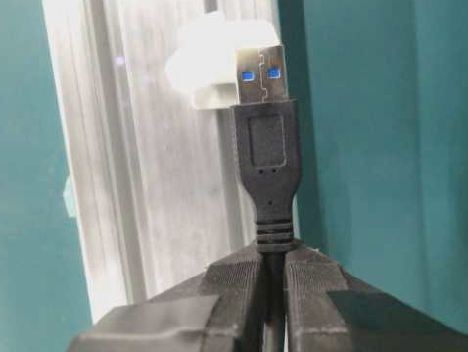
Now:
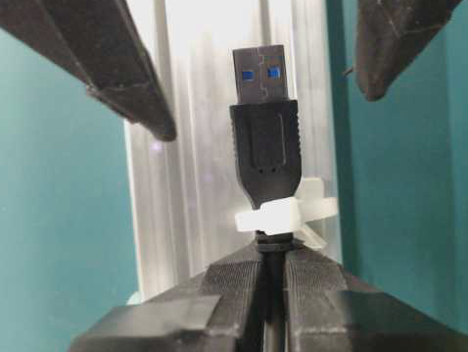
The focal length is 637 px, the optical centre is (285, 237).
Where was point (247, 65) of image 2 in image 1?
moved
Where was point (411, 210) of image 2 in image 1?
[369, 72]
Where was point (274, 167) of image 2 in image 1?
moved
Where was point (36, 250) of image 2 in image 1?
out of view
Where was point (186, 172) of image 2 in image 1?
[113, 27]
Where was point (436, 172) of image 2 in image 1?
[395, 28]
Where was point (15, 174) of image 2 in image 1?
out of view
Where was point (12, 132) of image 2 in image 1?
out of view
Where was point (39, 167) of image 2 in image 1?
out of view
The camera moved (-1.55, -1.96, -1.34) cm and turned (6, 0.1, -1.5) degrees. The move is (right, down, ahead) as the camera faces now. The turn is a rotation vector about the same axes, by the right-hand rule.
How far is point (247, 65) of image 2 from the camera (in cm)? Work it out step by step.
Same point in image 1: it moved, so can't triangulate
Depth ≈ 14.1 cm
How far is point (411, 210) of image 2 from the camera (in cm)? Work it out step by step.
Same point in image 1: (369, 72)
Lens distortion: small
Without the rotation = (369, 72) rotated by (-6, -0.1, 1.5) degrees = (369, 144)
Parallax in y = 144 - 210 = -66 px
Pixels from centre = 144 - 237 = -93 px
Depth = (focal length * move down - pixels from centre * move ahead) / parallax = (637 * (-1.96) - (-93) * (-1.34)) / (-66) = (-1248.52 - 124.62) / (-66) = -1373.14 / (-66) = 20.8 cm
